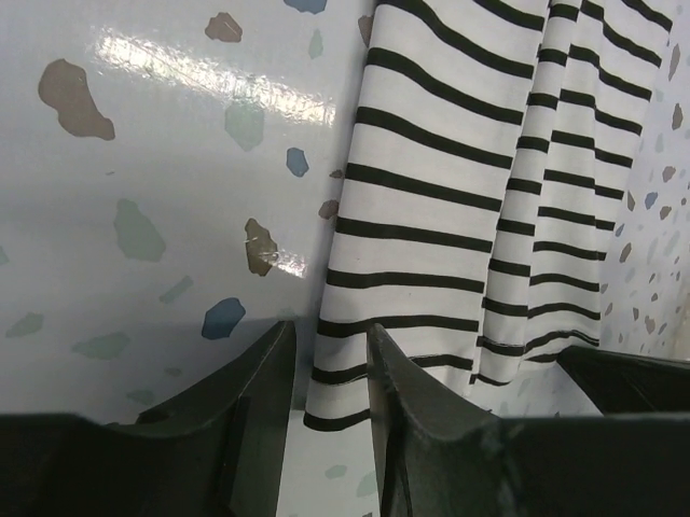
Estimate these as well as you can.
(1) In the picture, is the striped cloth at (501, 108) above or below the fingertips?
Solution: The striped cloth at (501, 108) appears above the fingertips in the picture.
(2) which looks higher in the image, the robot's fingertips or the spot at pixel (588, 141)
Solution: The spot at pixel (588, 141) is higher in the image.
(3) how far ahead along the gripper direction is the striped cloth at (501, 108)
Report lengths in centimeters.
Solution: The striped cloth at (501, 108) is 8.1 cm ahead.
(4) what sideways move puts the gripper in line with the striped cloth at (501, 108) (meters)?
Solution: About 0.071 m right, I think.
